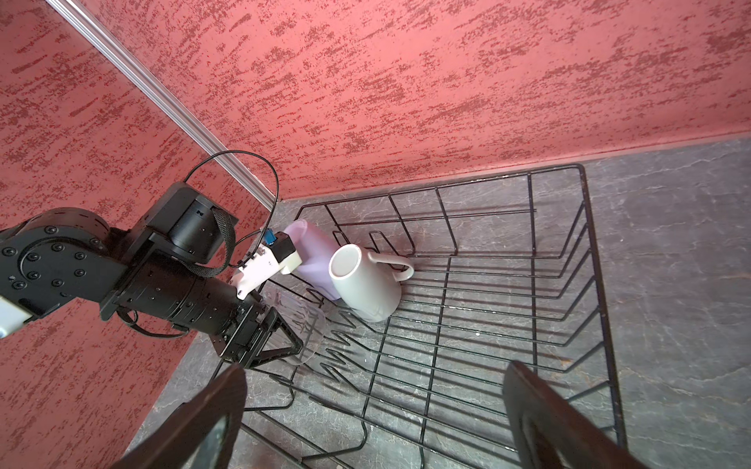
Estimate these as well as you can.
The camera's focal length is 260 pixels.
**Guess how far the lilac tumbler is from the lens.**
16.1 inches.

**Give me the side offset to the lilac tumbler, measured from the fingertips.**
3.4 inches to the left.

